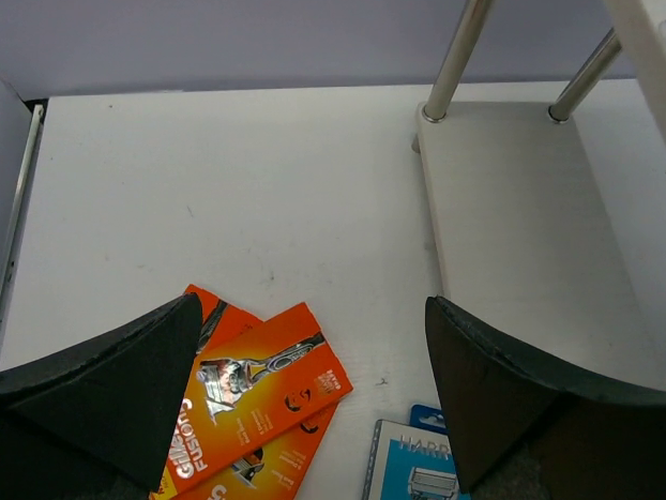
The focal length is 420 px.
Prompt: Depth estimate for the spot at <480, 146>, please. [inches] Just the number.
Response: 19.6

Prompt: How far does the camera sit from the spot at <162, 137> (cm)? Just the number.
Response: 55.1

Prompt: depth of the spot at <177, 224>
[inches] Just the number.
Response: 19.8

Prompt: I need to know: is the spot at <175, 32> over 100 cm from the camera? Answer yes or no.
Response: No.

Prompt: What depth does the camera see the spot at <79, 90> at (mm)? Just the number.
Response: 565

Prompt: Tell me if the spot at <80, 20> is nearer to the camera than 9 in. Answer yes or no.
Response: No.

